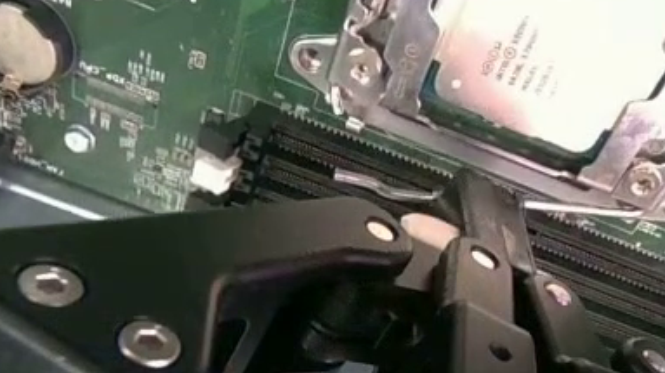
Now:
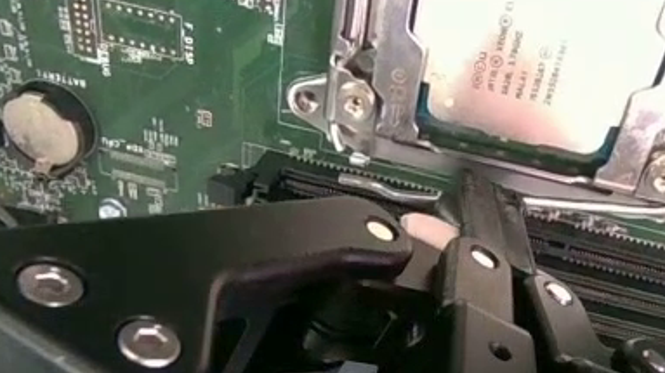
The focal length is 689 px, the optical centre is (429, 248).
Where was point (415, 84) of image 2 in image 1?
[427, 61]
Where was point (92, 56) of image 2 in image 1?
out of view
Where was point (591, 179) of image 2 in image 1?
[574, 175]
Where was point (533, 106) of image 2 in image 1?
[536, 100]
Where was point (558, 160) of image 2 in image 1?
[546, 153]
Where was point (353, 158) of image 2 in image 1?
[348, 123]
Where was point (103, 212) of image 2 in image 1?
[69, 141]
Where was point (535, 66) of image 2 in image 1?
[546, 63]
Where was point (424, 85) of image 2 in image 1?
[435, 64]
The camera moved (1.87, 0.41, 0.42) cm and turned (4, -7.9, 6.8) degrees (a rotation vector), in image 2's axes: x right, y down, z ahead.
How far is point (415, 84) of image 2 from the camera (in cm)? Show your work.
In image 1: (427, 61)
Lens distortion: small
With the camera's turn undone = (427, 61) rotated by (-4, 7.9, -6.8) degrees = (502, 107)
Parallax in x = 502 − 415 = 87 px
Pixels from centre = 502 − 429 = 73 px
Depth = (focal length × move right − pixels from centre × move ahead) ÷ parallax = (689 × 1.87 − 73 × 0.42) ÷ 87 = (1288.43 − 30.66) ÷ 87 = 1257.77 ÷ 87 = 14.5 cm
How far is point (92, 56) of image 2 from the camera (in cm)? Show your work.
In image 1: out of view, so can't triangulate
Depth by eye ≈ 16.4 cm
